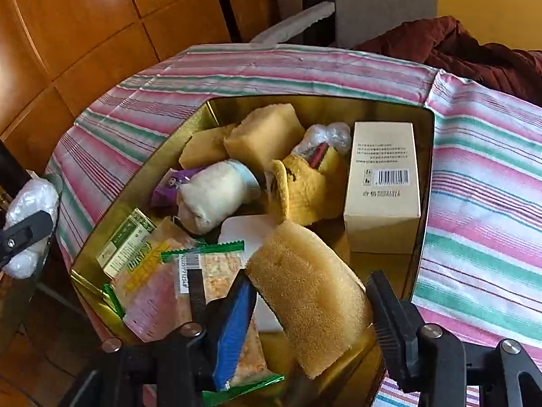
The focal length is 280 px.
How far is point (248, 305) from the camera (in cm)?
10.5
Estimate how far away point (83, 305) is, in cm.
23.3
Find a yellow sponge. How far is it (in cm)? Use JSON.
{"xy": [319, 304], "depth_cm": 9.4}
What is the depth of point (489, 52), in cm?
40.4
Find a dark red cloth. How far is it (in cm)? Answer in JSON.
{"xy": [519, 76], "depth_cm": 36.4}
